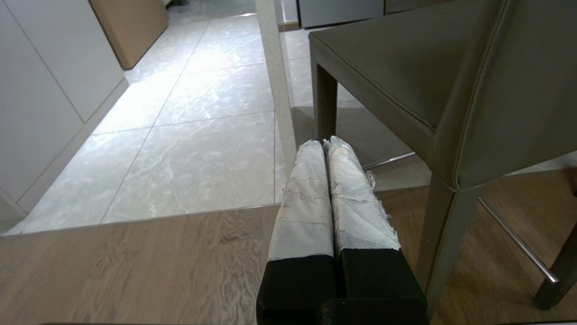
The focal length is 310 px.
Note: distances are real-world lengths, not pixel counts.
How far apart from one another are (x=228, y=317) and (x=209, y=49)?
1.90 meters

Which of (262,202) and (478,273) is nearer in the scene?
(478,273)

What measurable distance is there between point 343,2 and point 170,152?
5.225ft

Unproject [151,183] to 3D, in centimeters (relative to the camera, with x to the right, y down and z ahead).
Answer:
(-51.6, 8.1, 118.9)

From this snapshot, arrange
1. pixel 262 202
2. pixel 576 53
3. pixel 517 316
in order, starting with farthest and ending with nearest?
pixel 262 202 > pixel 517 316 > pixel 576 53

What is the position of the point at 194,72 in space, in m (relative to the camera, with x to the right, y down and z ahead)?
(-0.582, -0.553, 1.948)

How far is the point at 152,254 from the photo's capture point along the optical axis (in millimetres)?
936

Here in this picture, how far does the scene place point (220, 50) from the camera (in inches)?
85.13

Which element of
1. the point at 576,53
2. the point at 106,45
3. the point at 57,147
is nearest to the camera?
the point at 576,53

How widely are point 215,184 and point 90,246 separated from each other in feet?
1.43

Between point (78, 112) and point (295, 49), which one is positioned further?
point (295, 49)

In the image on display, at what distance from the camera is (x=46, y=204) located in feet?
3.87

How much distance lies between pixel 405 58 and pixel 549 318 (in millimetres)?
682

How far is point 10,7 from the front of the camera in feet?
3.85

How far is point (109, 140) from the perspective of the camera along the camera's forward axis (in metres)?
1.46

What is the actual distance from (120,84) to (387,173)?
5.240 feet

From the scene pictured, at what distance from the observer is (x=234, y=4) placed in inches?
119.26

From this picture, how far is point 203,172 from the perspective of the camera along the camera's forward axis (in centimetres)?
120.5

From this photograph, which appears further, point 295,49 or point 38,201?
point 295,49

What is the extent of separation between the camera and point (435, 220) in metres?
0.37

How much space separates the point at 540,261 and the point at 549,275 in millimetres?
31

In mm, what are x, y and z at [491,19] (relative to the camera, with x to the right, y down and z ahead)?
(142, -99, 213)

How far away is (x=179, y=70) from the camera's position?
6.608 ft
